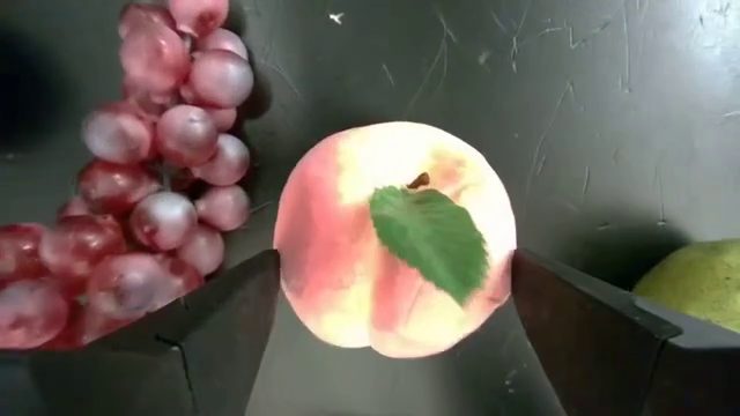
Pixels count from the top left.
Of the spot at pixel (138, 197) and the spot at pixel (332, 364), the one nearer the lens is the spot at pixel (138, 197).
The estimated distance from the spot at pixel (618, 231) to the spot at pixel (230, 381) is 17.8 cm.
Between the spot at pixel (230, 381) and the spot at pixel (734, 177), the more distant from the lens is the spot at pixel (734, 177).
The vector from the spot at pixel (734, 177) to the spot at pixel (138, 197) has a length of 25.3 cm.
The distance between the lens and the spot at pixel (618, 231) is 17.5 cm.
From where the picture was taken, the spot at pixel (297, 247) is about 10.3 cm away.
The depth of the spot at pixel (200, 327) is 6.4 cm.
